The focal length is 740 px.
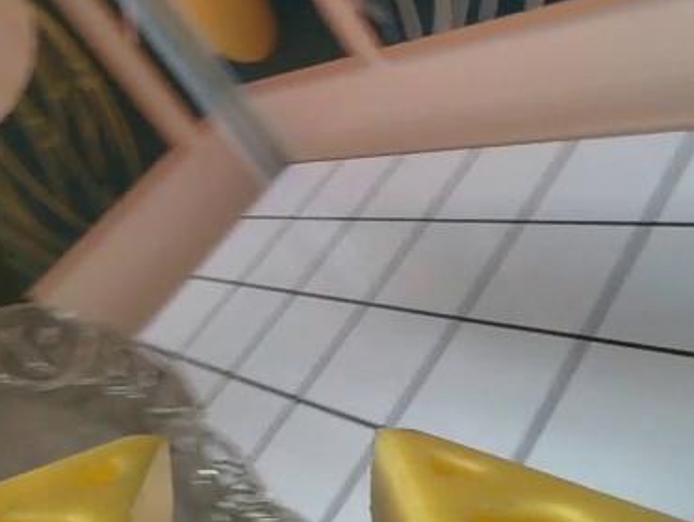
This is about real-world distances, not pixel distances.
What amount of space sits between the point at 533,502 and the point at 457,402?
428mm

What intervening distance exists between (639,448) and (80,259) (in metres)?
0.628

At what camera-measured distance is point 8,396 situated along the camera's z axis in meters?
0.131

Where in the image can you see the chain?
(127, 387)

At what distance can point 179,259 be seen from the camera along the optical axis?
2.970 feet

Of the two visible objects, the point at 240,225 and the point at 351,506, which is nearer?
the point at 351,506

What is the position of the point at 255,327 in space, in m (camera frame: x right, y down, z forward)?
(-0.088, 0.063, 0.696)

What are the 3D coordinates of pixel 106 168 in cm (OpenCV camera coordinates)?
(-28.6, -11.0, 84.1)

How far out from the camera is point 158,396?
15.0 cm

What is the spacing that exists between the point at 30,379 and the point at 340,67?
685 millimetres

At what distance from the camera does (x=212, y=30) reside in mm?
858

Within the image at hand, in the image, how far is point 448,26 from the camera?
652mm

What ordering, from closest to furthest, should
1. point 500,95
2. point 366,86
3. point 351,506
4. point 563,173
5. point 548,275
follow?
1. point 351,506
2. point 548,275
3. point 563,173
4. point 500,95
5. point 366,86

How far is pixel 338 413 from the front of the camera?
0.548 metres

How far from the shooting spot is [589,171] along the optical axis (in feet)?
1.946

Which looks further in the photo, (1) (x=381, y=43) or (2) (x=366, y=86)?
(2) (x=366, y=86)

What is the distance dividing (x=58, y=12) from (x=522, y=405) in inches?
25.90

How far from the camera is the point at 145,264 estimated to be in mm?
876
